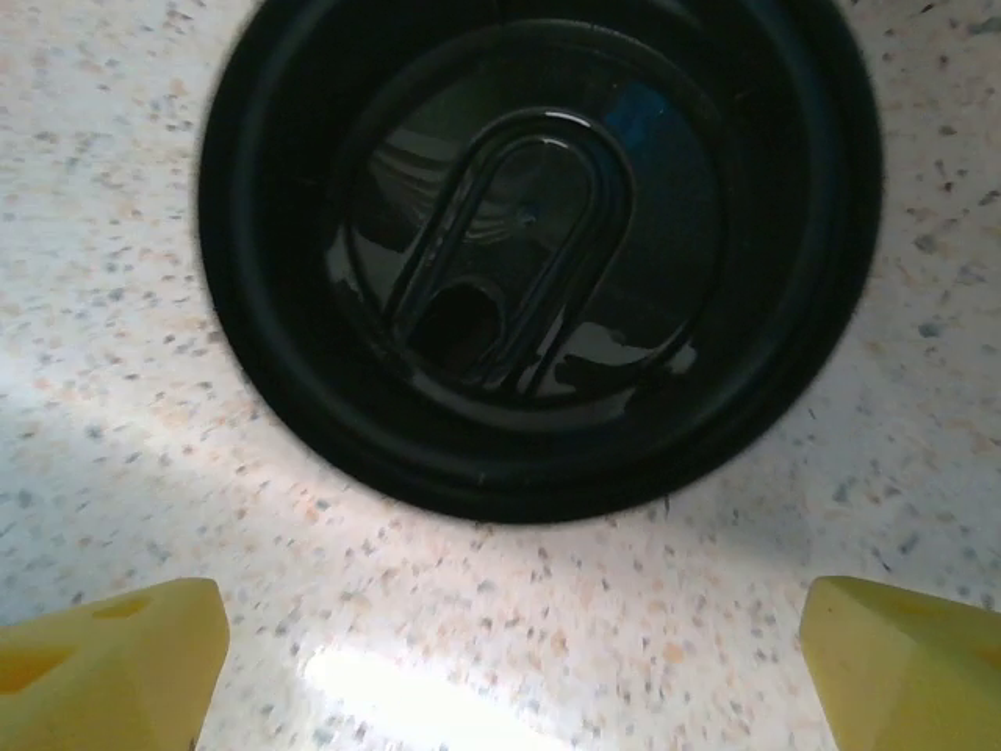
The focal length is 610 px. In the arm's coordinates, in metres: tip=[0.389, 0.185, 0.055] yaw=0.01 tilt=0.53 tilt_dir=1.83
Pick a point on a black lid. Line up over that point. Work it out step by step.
Black lid: at (537, 251)
Where the gripper would land: (538, 549)
Error right in the picture: about 0.005 m
Error up in the picture: about 0.055 m
Picture right, in the arm's axes = (cos(yaw), sin(yaw)) = (cos(0.01), sin(0.01)) = (1.000, 0.010)
Picture up, in the arm's axes = (-sin(yaw), cos(yaw)) = (-0.010, 1.000)
Move = error right * picture right + error up * picture up = 0.005 * (1.000, 0.010) + 0.055 * (-0.010, 1.000) = (0.004, 0.055) m
Goal = tip + move = (0.389, 0.185) + (0.004, 0.055) = (0.393, 0.240) m
Distance to move = sqrt(0.004^2 + 0.055^2) = 0.055 m
Lined up before moving (within 0.02 m)? 0.055 >= 0.02, so no
